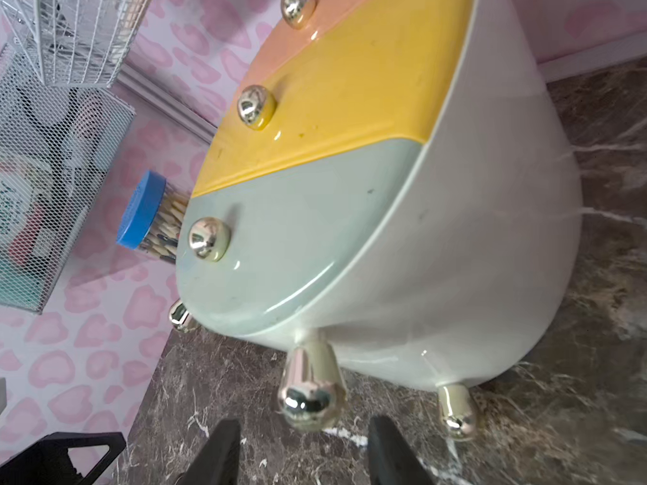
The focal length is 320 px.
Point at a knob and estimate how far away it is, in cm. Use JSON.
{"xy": [307, 361], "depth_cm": 10.6}
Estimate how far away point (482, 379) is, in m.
0.21
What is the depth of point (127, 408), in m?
0.70
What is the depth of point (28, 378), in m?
0.60
